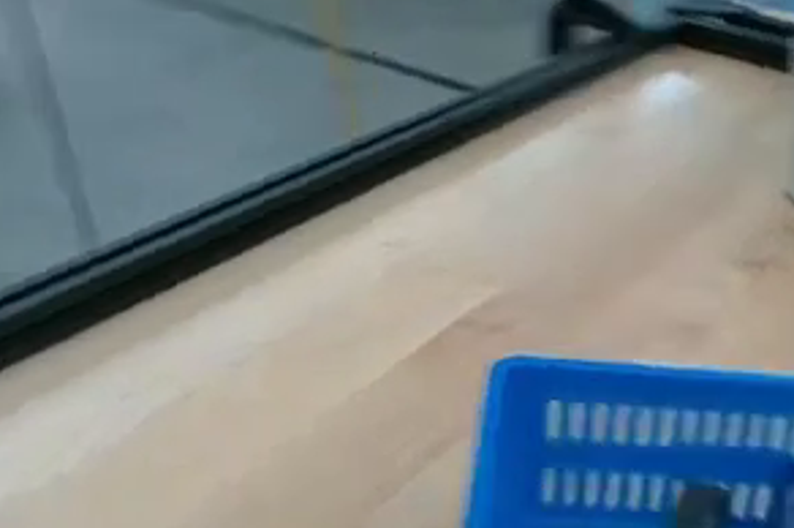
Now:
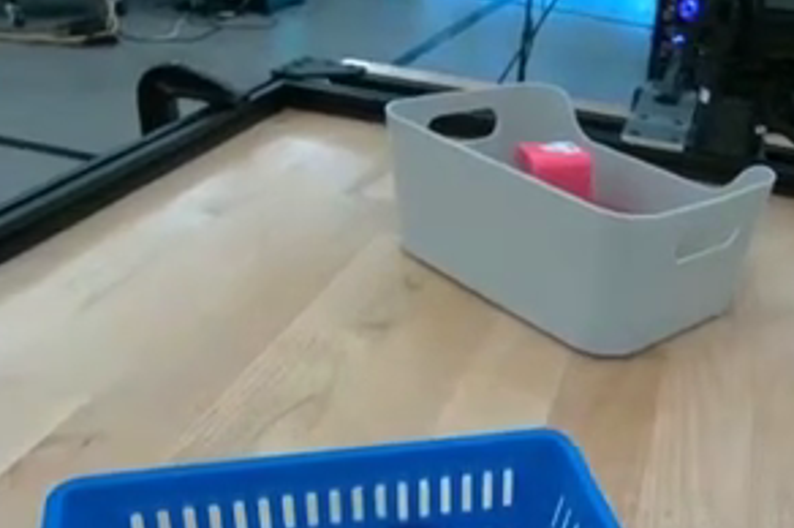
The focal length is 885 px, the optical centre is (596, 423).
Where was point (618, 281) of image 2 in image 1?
out of view
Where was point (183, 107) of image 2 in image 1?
[581, 36]
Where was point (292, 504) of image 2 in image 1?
[694, 420]
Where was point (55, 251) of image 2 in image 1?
[471, 156]
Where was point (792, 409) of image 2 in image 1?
out of view
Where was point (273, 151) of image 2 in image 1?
[662, 84]
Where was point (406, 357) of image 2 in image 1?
[784, 300]
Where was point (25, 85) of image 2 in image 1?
[418, 16]
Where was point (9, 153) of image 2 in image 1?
[397, 76]
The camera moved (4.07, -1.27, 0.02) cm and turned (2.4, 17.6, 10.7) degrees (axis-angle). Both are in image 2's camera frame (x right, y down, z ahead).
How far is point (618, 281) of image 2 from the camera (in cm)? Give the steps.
Match in image 1: out of view, so can't triangulate
Depth by eye ≈ 42.8 cm
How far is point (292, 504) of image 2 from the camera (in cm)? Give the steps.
Match in image 1: (694, 420)
Lens distortion: small
Without the rotation = (694, 420) rotated by (-2.4, -17.6, -10.7) degrees = (422, 465)
Disparity in x = 422 - 292 = 130 px
Pixels from centre = 422 - 596 = -174 px
Depth = (focal length × move right - pixels from centre × move ahead) / disparity = (885 × 4.07 - (-174) × 0.02) / 130 = (3601.95 - (-3.48)) / 130 = 3605.43 / 130 = 27.7 cm
